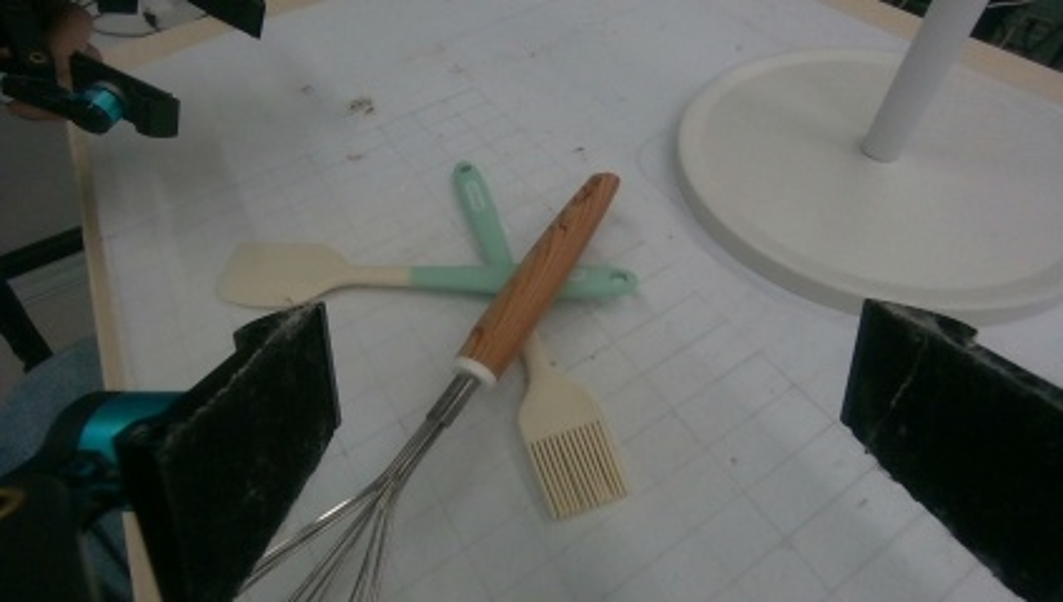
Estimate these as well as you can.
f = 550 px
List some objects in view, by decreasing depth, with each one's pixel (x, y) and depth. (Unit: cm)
1. silicone spatula: [256, 274]; 27.6 cm
2. white round stand: [966, 224]; 24.8 cm
3. whisk with wooden handle: [497, 337]; 20.4 cm

